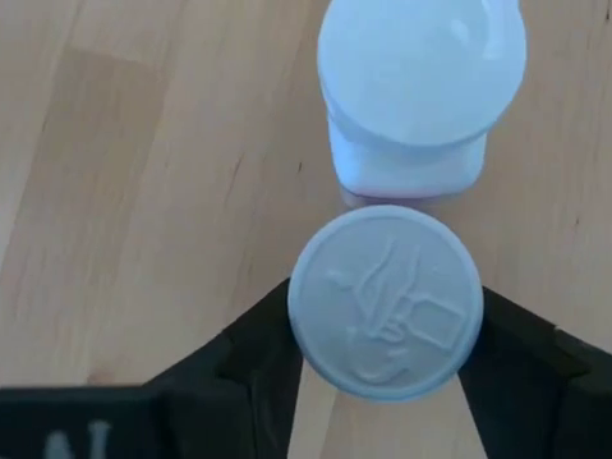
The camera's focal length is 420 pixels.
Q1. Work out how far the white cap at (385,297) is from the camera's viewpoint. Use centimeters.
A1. 7.3 cm

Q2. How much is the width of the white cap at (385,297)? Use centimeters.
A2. 3.5 cm

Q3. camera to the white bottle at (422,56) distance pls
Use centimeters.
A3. 7.3 cm

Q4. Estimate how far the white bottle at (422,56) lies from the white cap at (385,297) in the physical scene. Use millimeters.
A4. 43 mm

